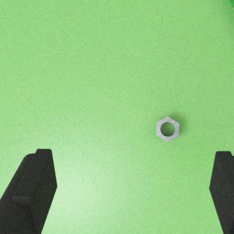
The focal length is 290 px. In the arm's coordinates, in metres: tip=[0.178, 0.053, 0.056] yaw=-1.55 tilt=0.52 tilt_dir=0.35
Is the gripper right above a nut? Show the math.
Nut: at (162, 134)
Spot straight below the gripper: (158, 142)
Error right in the image ≈ 0.003 m
Error up in the image ≈ 0.008 m
Image right, in the arm's axes = (cos(yaw), sin(yaw)) = (cos(-1.55), sin(-1.55)) = (0.021, -1.000)
Image up, in the arm's axes = (-sin(yaw), cos(yaw)) = (1.000, 0.021)
Move = error right × image right + error up × image up = 0.003 × (0.021, -1.000) + 0.008 × (1.000, 0.021) = (0.008, -0.003) m
New position = tip + move = (0.178, 0.053) + (0.008, -0.003) = (0.186, 0.050) m
Distance to move = √(0.008² + (-0.003)²) = 0.009 m
Lined up (within 0.02 m)? 0.009 < 0.02, so yes
